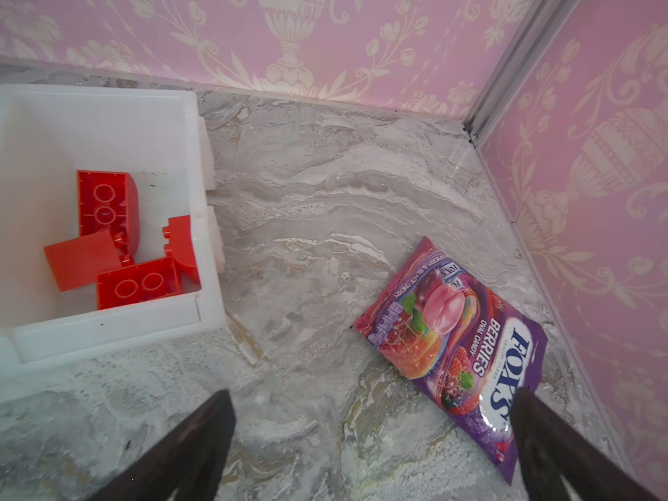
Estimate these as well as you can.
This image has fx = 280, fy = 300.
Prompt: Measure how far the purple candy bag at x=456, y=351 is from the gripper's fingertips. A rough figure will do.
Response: About 16cm from the purple candy bag.

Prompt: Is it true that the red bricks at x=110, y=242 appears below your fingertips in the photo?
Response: No.

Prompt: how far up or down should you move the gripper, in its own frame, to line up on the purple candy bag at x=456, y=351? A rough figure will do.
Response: Move 9cm down.

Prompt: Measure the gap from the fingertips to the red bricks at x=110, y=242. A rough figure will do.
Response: Something like 23cm.

